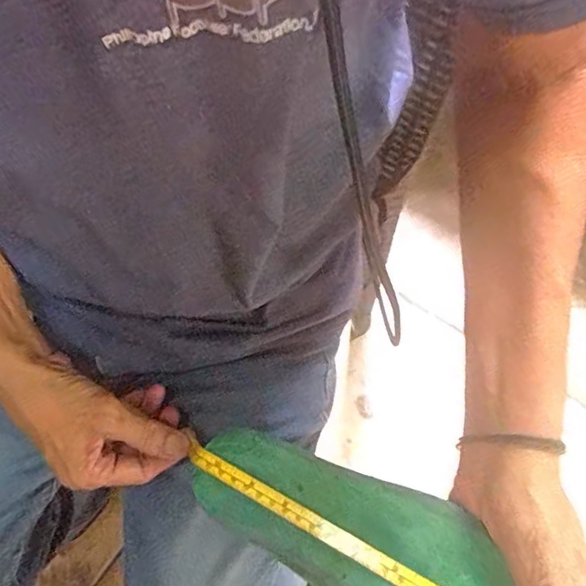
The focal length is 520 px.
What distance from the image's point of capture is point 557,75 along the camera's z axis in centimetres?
31.1

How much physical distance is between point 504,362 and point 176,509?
27.4cm

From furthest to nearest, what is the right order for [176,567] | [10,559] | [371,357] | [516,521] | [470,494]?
[371,357]
[10,559]
[176,567]
[470,494]
[516,521]

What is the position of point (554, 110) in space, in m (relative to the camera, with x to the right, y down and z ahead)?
(0.141, -0.095, 0.315)

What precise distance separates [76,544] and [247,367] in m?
0.666

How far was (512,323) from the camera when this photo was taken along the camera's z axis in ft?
1.040

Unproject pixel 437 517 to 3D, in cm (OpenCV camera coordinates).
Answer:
(8.8, 13.8, 30.9)

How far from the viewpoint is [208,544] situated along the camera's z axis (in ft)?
1.308

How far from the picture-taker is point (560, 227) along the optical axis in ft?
1.045

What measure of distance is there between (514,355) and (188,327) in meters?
0.218

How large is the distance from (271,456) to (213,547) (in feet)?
0.413

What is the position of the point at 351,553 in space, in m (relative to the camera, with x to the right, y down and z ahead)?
(0.036, 0.160, 0.302)

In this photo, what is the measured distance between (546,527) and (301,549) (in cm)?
14.1

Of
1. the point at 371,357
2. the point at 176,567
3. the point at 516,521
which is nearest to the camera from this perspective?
the point at 516,521

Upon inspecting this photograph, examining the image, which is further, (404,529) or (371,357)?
(371,357)

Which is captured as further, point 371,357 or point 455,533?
point 371,357

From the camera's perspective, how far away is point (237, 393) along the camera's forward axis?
1.324 ft

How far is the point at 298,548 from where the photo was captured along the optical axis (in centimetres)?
31.5

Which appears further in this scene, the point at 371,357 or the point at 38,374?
the point at 371,357

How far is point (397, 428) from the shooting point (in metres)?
0.924

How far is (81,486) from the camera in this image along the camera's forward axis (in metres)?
0.340

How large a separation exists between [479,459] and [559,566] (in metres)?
0.068

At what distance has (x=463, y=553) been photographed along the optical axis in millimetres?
296
